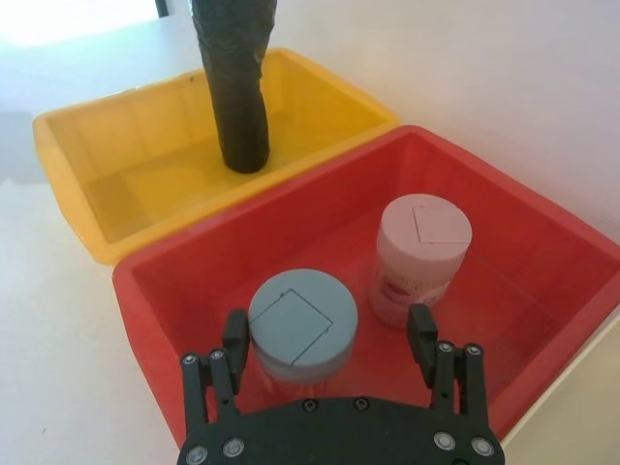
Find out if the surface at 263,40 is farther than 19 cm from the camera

Yes.

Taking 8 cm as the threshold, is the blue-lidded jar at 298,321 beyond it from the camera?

Yes.

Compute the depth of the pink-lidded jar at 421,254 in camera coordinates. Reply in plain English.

It's 19.8 cm away.

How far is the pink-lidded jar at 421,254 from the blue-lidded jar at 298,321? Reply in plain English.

Looks like 7.4 cm.

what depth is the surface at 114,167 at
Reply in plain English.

Maybe 35.5 cm.

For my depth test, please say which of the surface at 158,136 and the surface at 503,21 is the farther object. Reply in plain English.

It's the surface at 158,136.

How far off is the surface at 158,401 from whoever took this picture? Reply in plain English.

The camera is 16.2 cm from the surface at 158,401.

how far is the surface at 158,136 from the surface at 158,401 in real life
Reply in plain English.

Around 27.1 cm, point to point.

